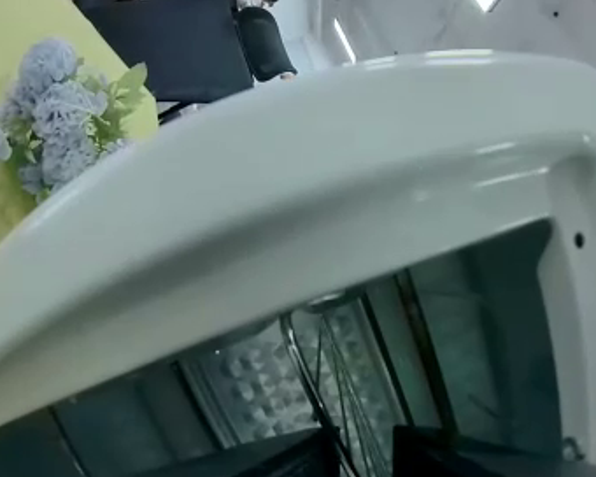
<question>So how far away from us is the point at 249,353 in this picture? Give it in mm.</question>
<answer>281</answer>
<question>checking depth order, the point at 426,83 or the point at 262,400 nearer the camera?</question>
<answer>point at 426,83</answer>
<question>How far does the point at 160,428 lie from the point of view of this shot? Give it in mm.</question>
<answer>223</answer>
